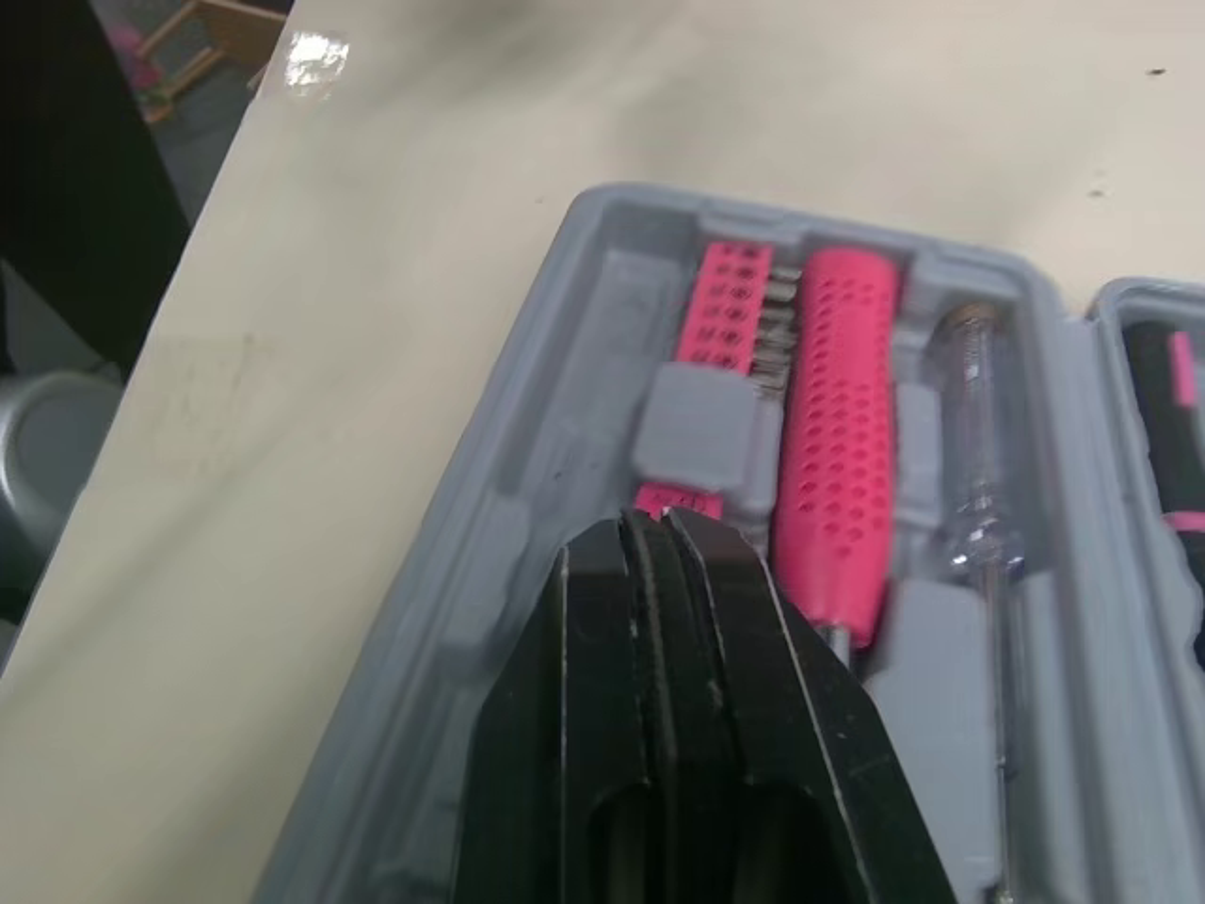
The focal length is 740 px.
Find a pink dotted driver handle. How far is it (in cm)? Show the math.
Pixel: (838, 443)
Edges: (784, 440), (892, 451)
Size in pixels = √((892 − 784)² + (451 − 440)²) = 109 px
True size ≈ 2.1 cm
Distance from the camera = focal length × true size / size in pixels = 740 × 2.1 / 109 = 14.3 cm
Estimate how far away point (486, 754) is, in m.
0.059
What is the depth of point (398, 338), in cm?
17.6
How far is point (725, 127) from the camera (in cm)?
24.0
